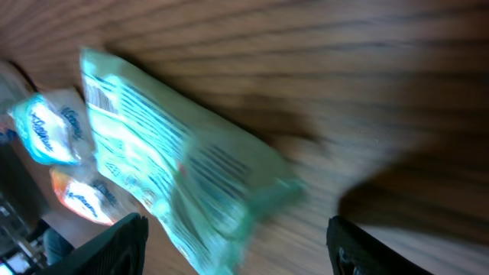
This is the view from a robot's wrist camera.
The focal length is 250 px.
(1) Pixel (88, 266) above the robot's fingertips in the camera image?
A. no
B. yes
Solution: A. no
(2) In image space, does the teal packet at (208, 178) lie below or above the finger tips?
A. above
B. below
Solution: A. above
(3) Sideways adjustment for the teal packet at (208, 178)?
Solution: left: 12 millimetres
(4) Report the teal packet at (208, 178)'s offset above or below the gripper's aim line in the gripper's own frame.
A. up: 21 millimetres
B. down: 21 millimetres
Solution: A. up: 21 millimetres
